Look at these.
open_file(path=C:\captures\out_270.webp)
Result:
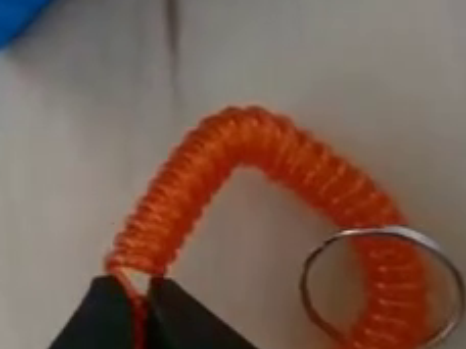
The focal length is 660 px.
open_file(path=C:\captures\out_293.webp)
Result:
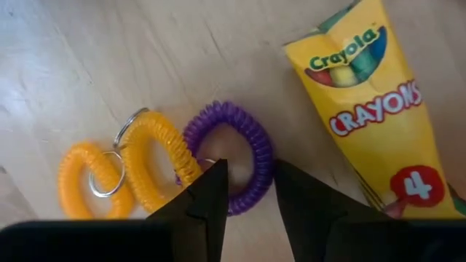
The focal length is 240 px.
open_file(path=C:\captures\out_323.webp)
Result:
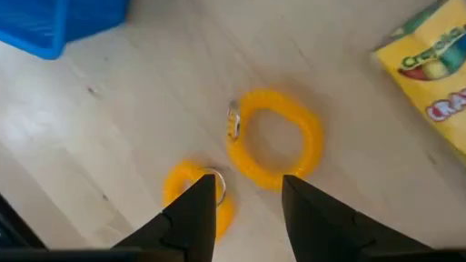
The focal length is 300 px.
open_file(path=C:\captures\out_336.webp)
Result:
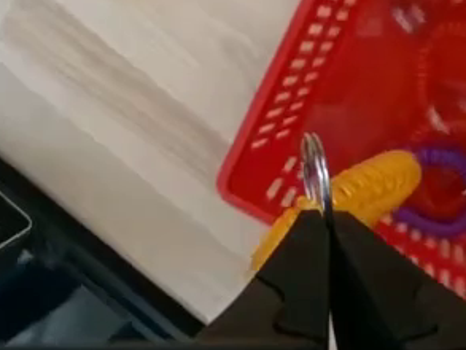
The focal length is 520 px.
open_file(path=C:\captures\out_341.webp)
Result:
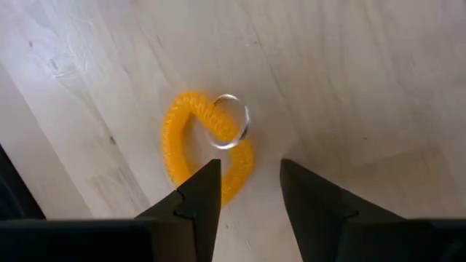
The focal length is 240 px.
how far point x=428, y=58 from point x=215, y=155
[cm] 8.7 cm
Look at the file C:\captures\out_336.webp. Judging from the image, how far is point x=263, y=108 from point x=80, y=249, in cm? 15.9 cm
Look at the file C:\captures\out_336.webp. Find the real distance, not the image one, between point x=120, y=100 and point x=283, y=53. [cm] 11.7 cm
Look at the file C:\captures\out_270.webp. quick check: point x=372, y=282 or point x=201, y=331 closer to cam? point x=201, y=331
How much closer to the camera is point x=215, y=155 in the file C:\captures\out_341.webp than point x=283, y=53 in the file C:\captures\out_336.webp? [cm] 6.4 cm
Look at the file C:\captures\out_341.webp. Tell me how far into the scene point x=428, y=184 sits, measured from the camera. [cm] 8.8 cm
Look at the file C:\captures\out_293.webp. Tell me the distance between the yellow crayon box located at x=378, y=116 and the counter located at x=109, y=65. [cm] 11.9 cm
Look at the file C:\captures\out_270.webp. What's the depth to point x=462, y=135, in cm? 11.7 cm
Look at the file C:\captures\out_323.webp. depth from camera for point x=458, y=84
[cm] 11.2 cm
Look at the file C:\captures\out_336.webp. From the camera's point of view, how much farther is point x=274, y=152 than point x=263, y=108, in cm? 3.5 cm
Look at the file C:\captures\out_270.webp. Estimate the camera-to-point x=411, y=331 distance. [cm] 11.5 cm
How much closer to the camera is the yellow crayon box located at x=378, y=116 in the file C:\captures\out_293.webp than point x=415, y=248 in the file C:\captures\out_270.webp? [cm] 4.3 cm
